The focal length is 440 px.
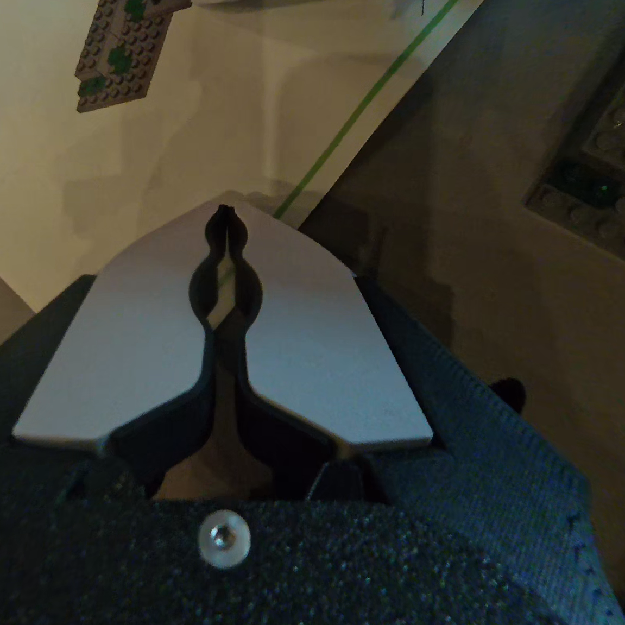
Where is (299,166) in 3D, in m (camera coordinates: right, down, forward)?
(-0.006, -0.048, 0.136)

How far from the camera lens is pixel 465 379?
0.082 m

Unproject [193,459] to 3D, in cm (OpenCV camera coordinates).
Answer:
(-4.2, 4.7, 14.9)

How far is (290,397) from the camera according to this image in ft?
0.241

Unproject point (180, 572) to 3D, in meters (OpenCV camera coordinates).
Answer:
(-0.015, 0.027, 0.050)

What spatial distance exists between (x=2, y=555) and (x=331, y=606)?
1.38 inches

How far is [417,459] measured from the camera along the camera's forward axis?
0.070 m

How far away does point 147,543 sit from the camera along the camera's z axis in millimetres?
51

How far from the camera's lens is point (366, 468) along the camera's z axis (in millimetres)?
68

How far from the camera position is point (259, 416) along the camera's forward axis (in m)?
0.073

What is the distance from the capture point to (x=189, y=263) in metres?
0.095

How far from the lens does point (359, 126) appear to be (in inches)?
5.22

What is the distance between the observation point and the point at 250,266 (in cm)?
9.7
